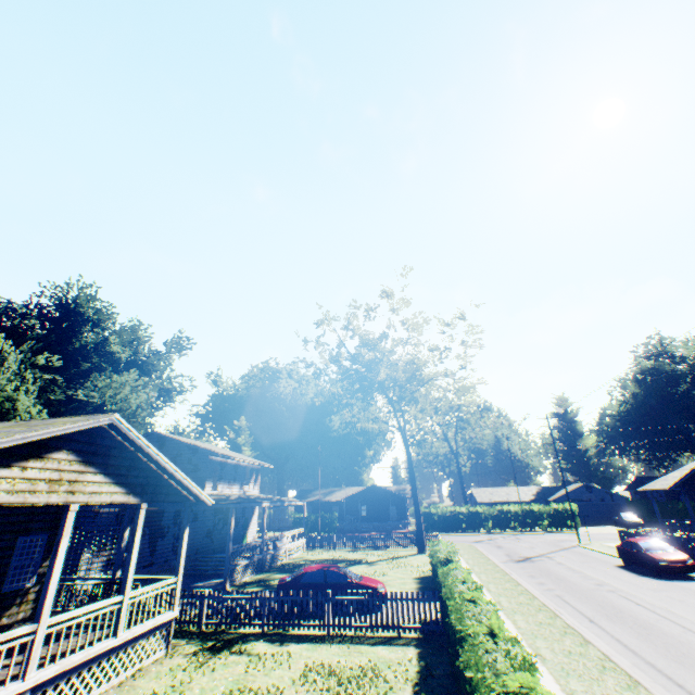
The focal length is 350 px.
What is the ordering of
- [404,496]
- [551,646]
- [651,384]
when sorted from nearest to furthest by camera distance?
[551,646], [404,496], [651,384]

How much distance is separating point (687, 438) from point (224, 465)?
2919 inches

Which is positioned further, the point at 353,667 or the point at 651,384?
the point at 651,384

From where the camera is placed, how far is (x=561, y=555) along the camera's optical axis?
87.5ft

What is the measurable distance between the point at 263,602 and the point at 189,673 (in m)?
3.64

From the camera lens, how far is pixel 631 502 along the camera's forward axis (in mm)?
58156

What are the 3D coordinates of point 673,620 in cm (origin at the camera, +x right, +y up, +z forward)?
(1188, -994, 1265)

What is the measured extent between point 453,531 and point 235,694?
147 ft

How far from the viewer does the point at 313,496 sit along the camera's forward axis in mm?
63500

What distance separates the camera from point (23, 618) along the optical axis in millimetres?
11773

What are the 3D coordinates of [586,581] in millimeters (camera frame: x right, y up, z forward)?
(12823, -12532, 18609)

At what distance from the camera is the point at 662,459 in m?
68.6

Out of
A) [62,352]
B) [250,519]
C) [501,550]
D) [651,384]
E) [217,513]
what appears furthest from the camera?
[651,384]

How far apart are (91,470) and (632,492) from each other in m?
84.0

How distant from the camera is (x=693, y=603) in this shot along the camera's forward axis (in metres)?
14.4

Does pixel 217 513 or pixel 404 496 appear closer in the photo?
pixel 217 513

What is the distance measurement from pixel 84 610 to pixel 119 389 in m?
30.8

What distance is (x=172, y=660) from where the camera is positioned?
10.8 metres

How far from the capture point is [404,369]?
1199 inches

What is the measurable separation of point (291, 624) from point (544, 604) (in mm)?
10565

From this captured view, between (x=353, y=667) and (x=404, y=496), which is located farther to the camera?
(x=404, y=496)

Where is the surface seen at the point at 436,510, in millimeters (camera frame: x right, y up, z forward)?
(12185, -22502, 47844)

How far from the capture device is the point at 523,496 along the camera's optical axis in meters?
59.6
